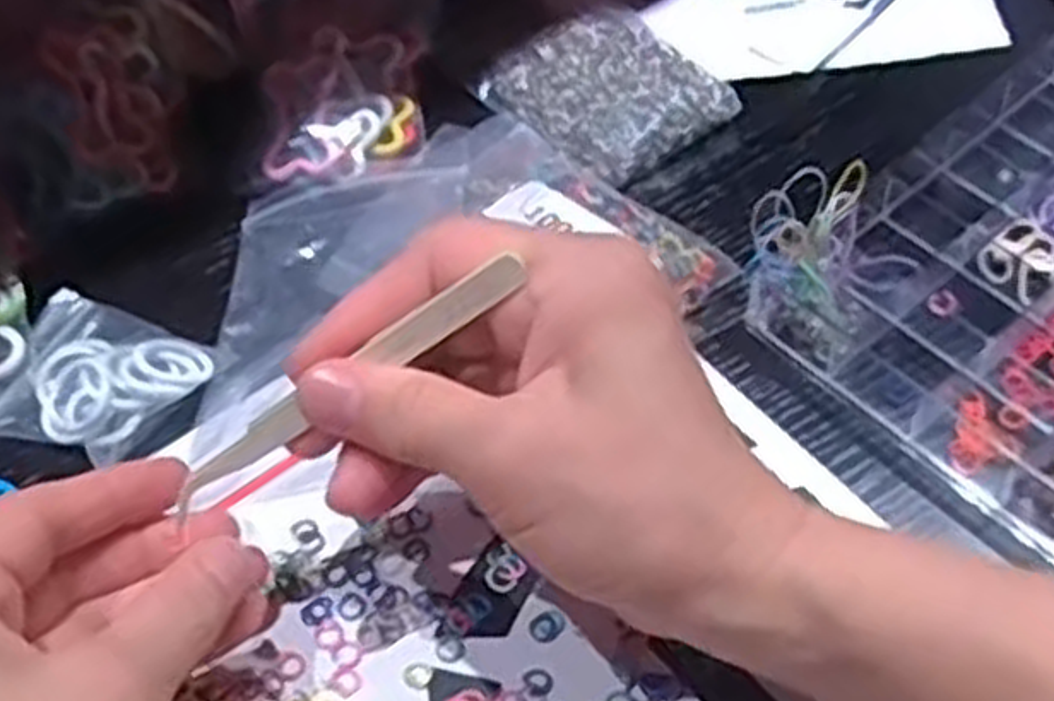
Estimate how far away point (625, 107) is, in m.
0.455
